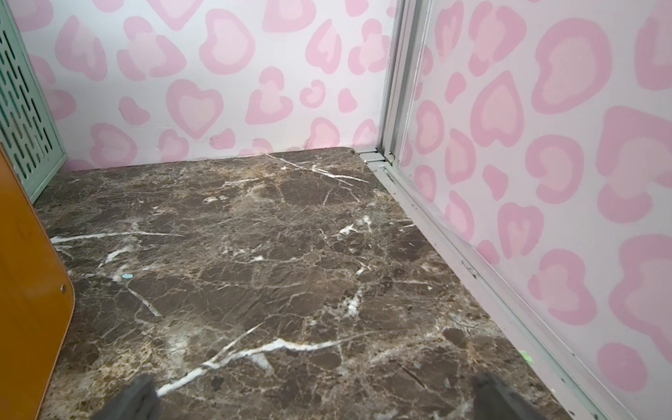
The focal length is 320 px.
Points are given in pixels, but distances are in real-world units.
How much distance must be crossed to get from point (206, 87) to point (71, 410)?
0.367 metres

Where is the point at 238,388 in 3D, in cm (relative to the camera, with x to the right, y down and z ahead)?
(-6.4, 10.7, 20.5)

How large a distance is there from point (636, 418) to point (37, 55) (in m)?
0.644

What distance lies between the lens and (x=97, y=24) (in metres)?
0.355

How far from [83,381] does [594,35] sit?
440 millimetres

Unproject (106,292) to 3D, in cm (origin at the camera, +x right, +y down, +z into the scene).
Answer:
(-18.7, 6.2, 24.9)

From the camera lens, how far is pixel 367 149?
54.8 centimetres

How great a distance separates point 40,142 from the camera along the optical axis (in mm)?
354

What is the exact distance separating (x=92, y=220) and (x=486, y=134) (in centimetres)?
43.7

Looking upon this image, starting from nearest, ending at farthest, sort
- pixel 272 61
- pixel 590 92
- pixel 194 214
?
pixel 590 92
pixel 194 214
pixel 272 61

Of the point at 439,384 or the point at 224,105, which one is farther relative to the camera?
the point at 224,105

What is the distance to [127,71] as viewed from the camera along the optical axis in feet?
1.275

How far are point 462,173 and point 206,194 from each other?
12.50 inches

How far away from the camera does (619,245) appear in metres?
0.272

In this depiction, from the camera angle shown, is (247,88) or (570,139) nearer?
(570,139)

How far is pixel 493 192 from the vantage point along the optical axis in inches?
14.98

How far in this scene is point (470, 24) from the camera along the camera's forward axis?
1.261ft

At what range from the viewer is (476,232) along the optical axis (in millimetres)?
406

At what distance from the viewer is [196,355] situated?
0.713 feet

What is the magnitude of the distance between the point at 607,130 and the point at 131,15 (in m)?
0.492

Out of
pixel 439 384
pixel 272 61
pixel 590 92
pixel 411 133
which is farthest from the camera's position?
pixel 411 133

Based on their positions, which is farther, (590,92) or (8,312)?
(590,92)

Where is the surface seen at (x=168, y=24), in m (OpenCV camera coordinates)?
(-0.208, -0.213, 0.381)
